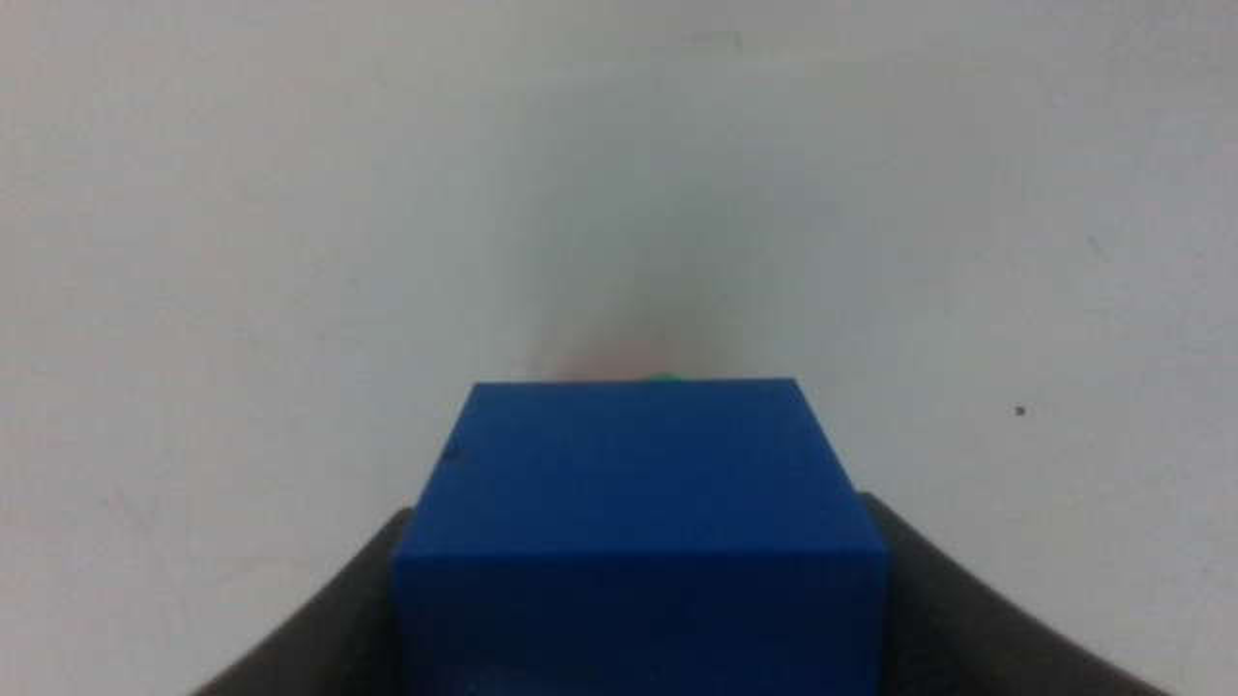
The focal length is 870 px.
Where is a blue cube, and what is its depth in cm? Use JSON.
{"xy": [643, 557], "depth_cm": 8.6}
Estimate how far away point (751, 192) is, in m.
0.276
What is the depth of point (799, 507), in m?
0.098
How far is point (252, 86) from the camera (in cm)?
26.6
